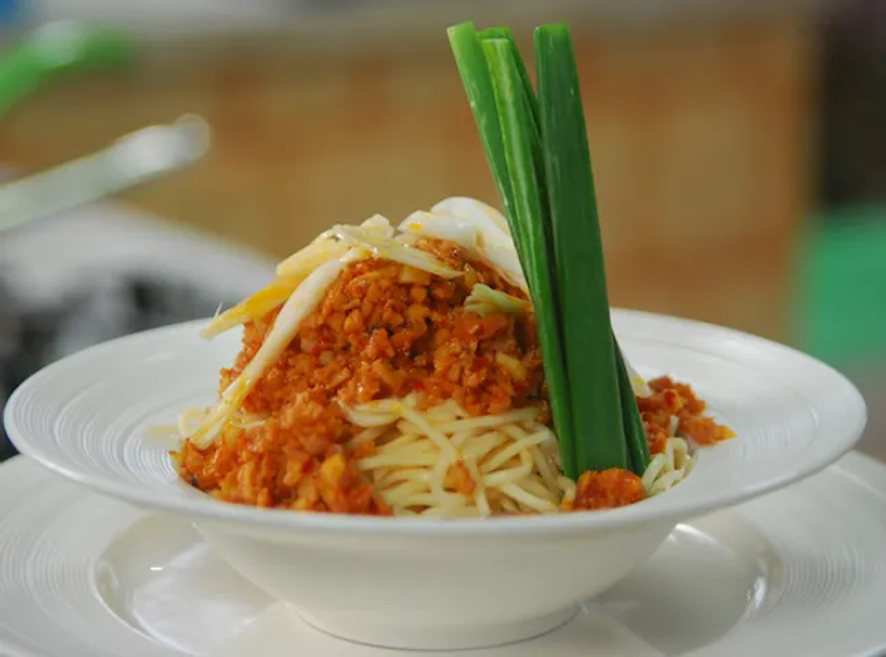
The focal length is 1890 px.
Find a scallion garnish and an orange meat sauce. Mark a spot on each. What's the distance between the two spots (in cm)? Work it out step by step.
Scallion garnish: pixel (556, 237), depth ~ 53.4 cm
Orange meat sauce: pixel (396, 363), depth ~ 56.2 cm
Offset across the image ~ 5.8 cm
Depth offset = 56.2 - 53.4 = 2.8 cm
Straight-line distance = sqrt(offset across the image**2 + depth offset**2) = sqrt(5.8**2 + 2.8**2) = 6.4 cm
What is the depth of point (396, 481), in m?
0.554
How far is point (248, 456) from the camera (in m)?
0.533
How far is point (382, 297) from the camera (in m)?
0.563
